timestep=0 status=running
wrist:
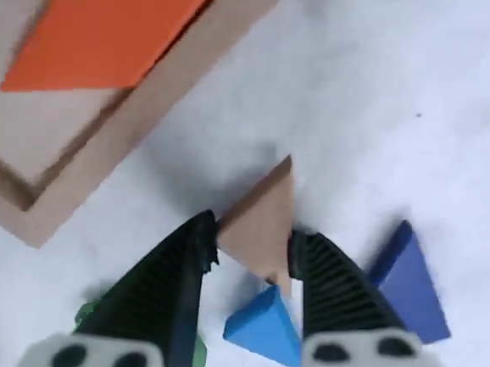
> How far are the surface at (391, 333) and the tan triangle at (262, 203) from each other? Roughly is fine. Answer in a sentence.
The distance separating the surface at (391, 333) and the tan triangle at (262, 203) is roughly 0.04 m.
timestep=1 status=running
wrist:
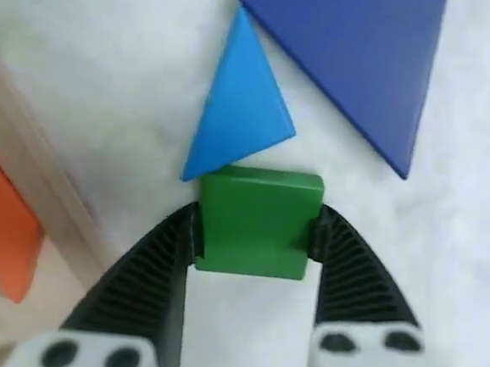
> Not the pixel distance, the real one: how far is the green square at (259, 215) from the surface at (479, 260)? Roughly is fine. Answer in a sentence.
The real-world distance between the green square at (259, 215) and the surface at (479, 260) is approximately 0.07 m.
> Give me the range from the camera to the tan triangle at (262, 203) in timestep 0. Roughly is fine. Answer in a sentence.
The depth at the tan triangle at (262, 203) in timestep 0 is 0.10 m.
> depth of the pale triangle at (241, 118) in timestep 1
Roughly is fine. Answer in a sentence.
The distance between the camera and the pale triangle at (241, 118) in timestep 1 comes out to 0.09 m.
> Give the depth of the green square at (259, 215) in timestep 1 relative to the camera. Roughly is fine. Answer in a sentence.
The depth of the green square at (259, 215) in timestep 1 is 0.11 m.
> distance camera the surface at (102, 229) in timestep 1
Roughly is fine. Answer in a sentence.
The camera sees the surface at (102, 229) in timestep 1 at a depth of 0.12 m.
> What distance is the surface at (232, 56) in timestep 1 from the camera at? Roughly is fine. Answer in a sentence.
The surface at (232, 56) in timestep 1 lies at roughly 0.09 m from the camera.
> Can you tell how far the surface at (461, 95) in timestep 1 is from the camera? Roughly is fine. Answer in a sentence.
Seen from the camera, the surface at (461, 95) in timestep 1 lies at a depth of 0.09 m.
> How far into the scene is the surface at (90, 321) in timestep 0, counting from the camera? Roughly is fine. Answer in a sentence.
The depth of the surface at (90, 321) in timestep 0 is 0.08 m.
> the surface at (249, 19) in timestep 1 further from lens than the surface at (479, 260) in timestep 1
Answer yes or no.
no
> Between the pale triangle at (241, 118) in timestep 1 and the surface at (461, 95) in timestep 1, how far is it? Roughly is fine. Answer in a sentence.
Measured point to point, the surface at (461, 95) in timestep 1 and the pale triangle at (241, 118) in timestep 1 are 0.05 m apart.
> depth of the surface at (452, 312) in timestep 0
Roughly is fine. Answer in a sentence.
The estimated depth of the surface at (452, 312) in timestep 0 from the camera is 0.13 m.
